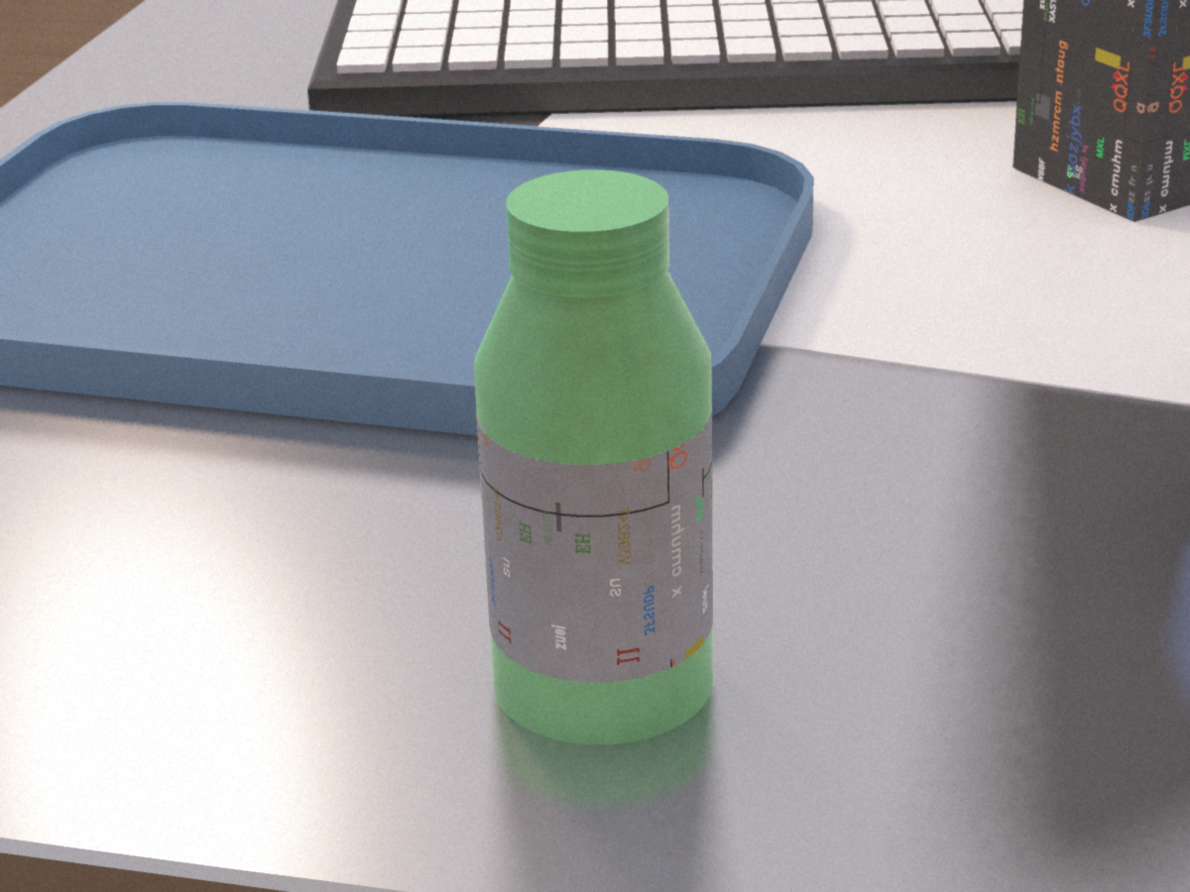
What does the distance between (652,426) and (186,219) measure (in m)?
0.31

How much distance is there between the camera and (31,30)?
3370 millimetres

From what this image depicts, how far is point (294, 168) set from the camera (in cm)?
71.5

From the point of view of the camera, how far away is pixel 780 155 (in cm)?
68.4

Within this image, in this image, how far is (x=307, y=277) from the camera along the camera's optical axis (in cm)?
64.0

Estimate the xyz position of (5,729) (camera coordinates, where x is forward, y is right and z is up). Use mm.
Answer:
(454, -120, -58)

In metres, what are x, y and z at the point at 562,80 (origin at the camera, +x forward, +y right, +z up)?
(0.754, -0.011, 0.123)

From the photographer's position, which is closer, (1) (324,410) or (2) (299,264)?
(1) (324,410)

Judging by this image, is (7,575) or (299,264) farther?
(299,264)

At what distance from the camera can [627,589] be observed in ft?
1.40

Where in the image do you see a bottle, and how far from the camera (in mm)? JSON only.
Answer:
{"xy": [596, 468], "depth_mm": 414}

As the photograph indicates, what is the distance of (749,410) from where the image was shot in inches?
22.35

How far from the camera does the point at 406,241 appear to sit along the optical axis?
66.1 centimetres

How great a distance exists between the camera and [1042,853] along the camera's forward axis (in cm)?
41.0

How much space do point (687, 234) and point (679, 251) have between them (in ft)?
0.04

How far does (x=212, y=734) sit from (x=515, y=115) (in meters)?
0.36

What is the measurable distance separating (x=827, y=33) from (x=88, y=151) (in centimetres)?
25.7

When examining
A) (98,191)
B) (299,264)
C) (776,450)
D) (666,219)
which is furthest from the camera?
(98,191)
